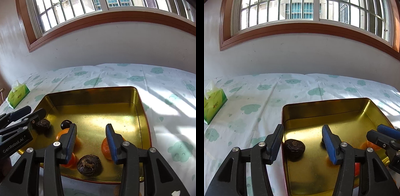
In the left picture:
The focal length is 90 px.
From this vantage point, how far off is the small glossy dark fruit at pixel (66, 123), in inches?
Roughly 7.0 in.
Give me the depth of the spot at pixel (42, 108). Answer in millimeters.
147 mm, roughly.
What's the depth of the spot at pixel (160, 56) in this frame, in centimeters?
I'd say 40.3 cm.
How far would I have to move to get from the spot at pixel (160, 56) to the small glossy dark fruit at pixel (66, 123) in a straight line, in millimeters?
Looks like 564 mm.
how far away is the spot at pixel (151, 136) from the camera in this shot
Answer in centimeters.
Roughly 14.4 cm.
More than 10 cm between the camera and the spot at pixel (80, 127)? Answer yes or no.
yes
